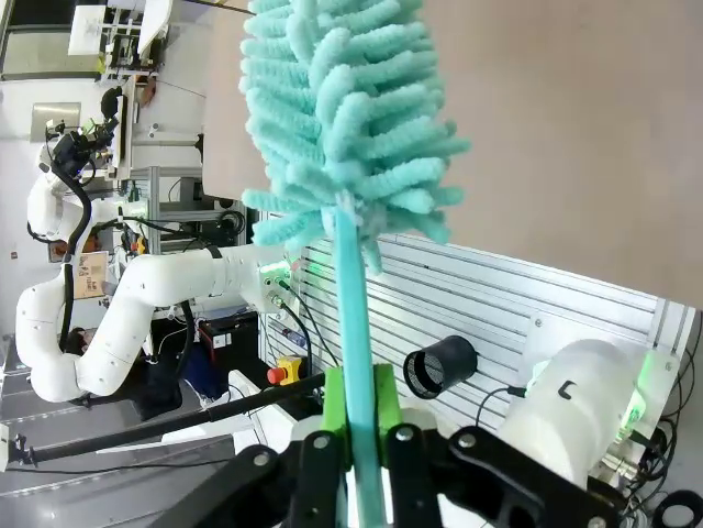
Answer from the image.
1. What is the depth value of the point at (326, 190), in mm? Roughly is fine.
117
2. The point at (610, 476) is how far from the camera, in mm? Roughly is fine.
427
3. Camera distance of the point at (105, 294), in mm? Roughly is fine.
2819
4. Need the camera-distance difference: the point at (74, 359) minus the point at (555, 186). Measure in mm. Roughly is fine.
361
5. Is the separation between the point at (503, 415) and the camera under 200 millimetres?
No.
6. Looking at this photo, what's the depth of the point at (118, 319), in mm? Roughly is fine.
772
